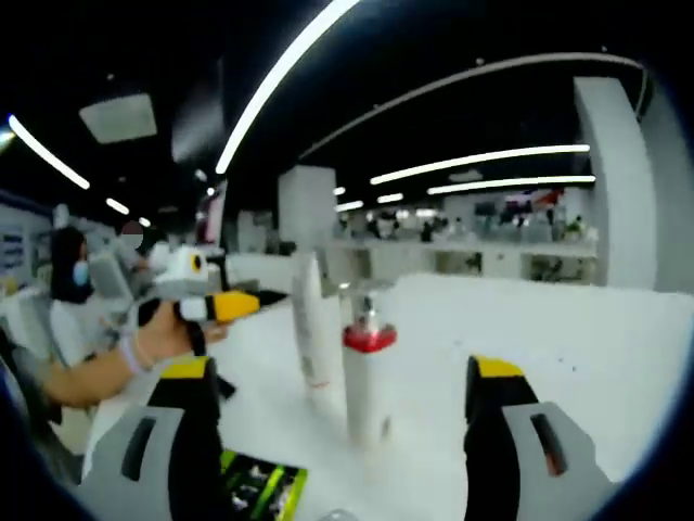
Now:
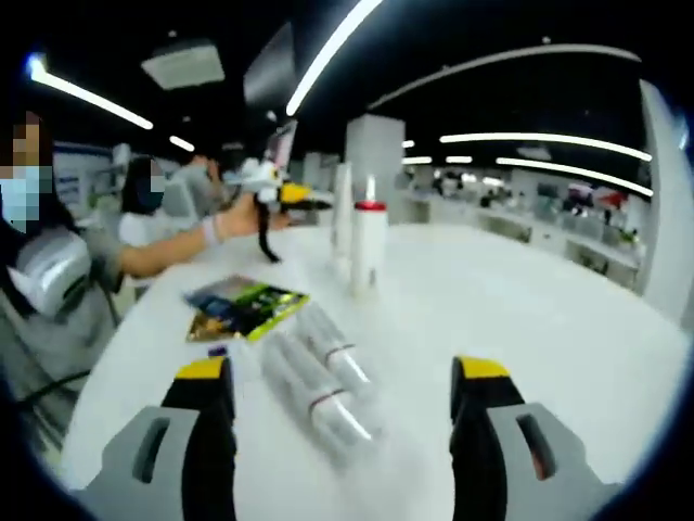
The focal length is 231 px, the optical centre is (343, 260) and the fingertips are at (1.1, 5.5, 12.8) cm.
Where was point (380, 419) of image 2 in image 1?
out of view
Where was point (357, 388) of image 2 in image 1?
out of view
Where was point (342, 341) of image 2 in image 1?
out of view
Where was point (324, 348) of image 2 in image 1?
out of view
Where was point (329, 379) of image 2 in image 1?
out of view
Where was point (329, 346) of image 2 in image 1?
out of view
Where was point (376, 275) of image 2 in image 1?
[390, 421]
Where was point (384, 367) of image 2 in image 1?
out of view
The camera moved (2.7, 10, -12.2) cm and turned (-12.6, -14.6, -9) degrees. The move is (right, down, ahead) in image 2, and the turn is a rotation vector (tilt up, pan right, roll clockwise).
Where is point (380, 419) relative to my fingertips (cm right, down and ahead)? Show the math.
Match in image 1: out of view, so can't triangulate
Depth by eye ~ 13.7 cm
Right of the camera ~ 2.7 cm
Down from the camera ~ 11.5 cm
From the fingertips = (right, down, depth) - fingertips = (2.7, 11.5, 13.7) - (1.1, 5.5, 12.8) = (1.6, 6.0, 0.9) cm
Would the fingertips close on that exact spot? no
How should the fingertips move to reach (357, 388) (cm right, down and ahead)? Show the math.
Match in image 1: out of view, so can't triangulate
Depth by eye ~ 14.6 cm
Right of the camera ~ 0.9 cm
Down from the camera ~ 9.1 cm
From the fingertips = (right, down, depth) - fingertips = (0.9, 9.1, 14.6) - (1.1, 5.5, 12.8) = (-0.2, 3.6, 1.8) cm
Would the fingertips close on that exact spot? no
